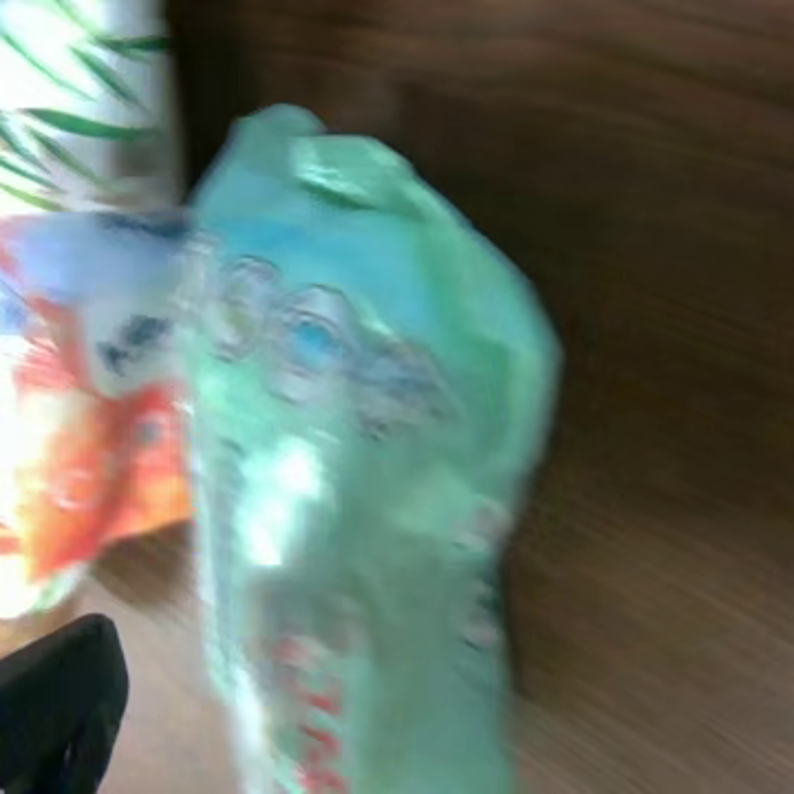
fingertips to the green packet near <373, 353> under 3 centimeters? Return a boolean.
false
